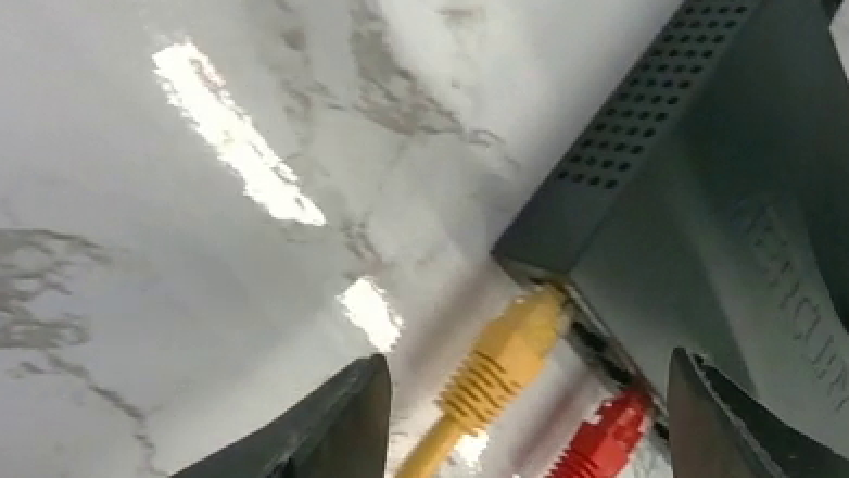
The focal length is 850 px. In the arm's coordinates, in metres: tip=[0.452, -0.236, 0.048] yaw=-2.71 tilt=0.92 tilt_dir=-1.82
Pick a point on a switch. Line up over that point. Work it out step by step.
Switch: pixel (739, 207)
Going straight down, the gripper lands at: (411, 324)
Error right in the image ~ 0.076 m
Error up in the image ~ 0.020 m
Image right, in the arm's axes = (cos(yaw), sin(yaw)) = (cos(-2.71), sin(-2.71)) = (-0.908, -0.418)
Image up, in the arm's axes = (-sin(yaw), cos(yaw)) = (0.418, -0.908)
Move = error right * image right + error up * image up = 0.076 * (-0.908, -0.418) + 0.020 * (0.418, -0.908) = (-0.061, -0.050) m
New position = tip + move = (0.452, -0.236) + (-0.061, -0.050) = (0.391, -0.286) m
Distance to move = sqrt((-0.061)**2 + (-0.050)**2) = 0.079 m
Lined up before moving (within 0.02 m)? 0.079 >= 0.02, so no
